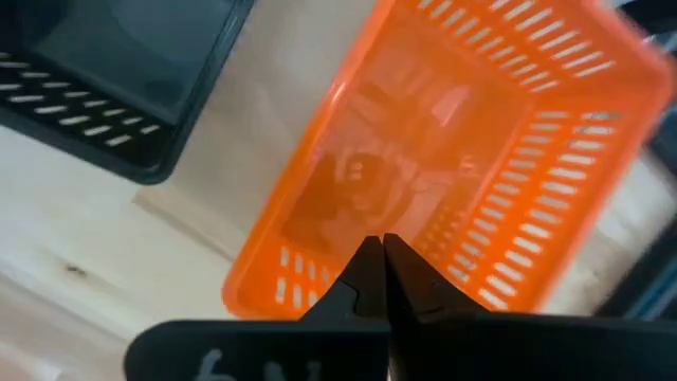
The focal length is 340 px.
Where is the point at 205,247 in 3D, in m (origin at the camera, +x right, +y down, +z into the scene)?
(-0.085, 0.034, 0.209)

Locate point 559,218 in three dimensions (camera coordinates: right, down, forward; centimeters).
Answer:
(11.3, 1.4, 17.8)

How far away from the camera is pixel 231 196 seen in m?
0.205

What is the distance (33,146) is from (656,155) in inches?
16.17

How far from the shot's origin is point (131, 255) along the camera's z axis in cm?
20.2

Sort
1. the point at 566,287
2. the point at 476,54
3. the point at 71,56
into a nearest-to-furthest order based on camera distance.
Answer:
the point at 71,56
the point at 476,54
the point at 566,287

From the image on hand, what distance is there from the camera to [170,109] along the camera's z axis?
18.4 centimetres

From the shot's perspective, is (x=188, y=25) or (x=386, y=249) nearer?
(x=386, y=249)

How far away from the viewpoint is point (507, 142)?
22.3 centimetres

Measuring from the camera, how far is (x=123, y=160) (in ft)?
0.337

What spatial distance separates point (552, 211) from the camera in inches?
7.19

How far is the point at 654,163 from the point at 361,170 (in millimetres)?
232

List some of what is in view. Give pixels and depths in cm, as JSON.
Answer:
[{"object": "orange basket", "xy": [465, 170], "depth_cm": 22.2}]

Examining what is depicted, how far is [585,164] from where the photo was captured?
0.580 ft

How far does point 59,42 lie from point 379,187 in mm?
185

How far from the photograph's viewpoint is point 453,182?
0.729 feet

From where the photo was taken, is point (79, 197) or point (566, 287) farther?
point (566, 287)

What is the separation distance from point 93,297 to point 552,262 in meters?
0.259
